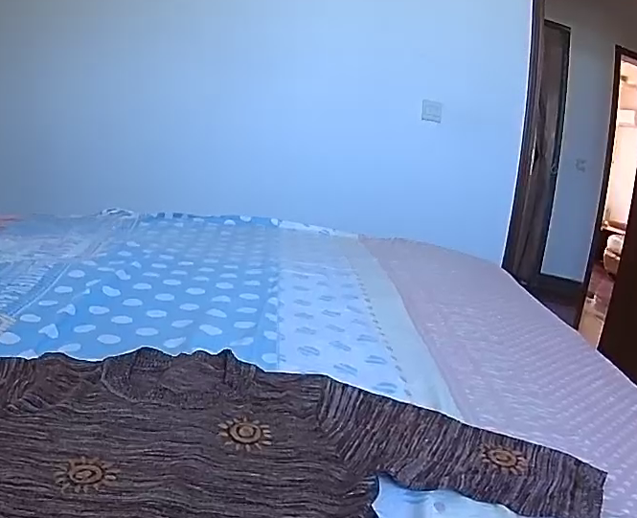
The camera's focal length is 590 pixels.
Figure out the depth difference between the spot at pixel <495, 259> and the closer spot at pixel <203, 462>
Measure in m. -> 2.18
Figure out the depth difference between the spot at pixel <615, 164> and the closer spot at pixel <43, 125>
Measure in m. -> 2.02
Figure out the depth difference between the spot at pixel <632, 204> and the closer spot at pixel <58, 232>
Measure in m. -> 1.50
I want to know how far the spot at pixel <155, 67> is from the camera. Measure in m. -> 2.34
